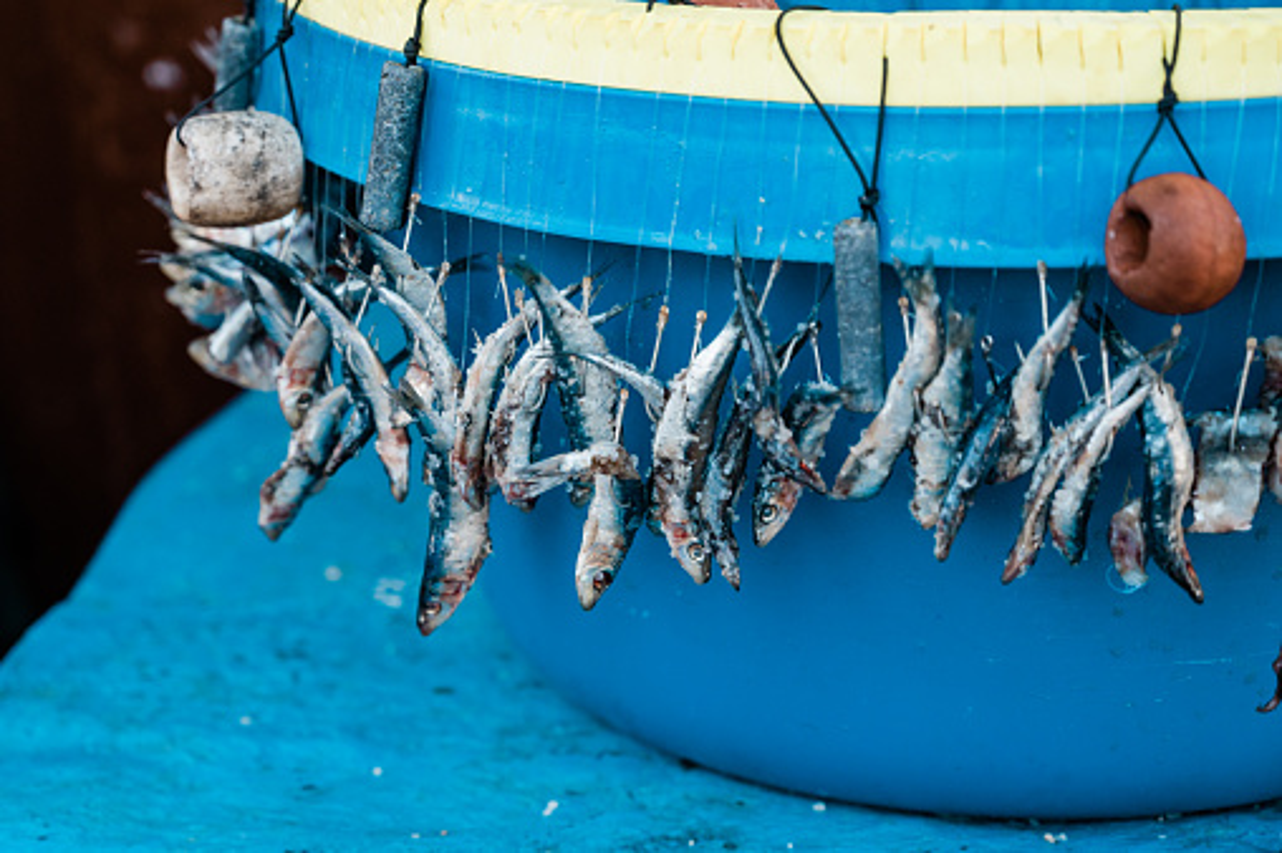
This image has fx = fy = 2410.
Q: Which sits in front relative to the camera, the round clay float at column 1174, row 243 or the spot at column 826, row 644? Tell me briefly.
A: The round clay float at column 1174, row 243, I think.
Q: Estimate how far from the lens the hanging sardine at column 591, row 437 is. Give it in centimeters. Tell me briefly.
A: 96.7 centimetres.
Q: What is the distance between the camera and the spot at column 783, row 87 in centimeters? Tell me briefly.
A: It's 88.9 centimetres away.
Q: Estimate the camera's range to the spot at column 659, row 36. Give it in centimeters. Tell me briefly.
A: Approximately 90.4 centimetres.
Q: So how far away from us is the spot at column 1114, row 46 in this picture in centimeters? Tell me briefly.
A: Around 86.7 centimetres.
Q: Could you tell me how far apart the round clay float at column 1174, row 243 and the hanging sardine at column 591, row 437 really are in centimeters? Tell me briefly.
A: Close to 25.0 centimetres.
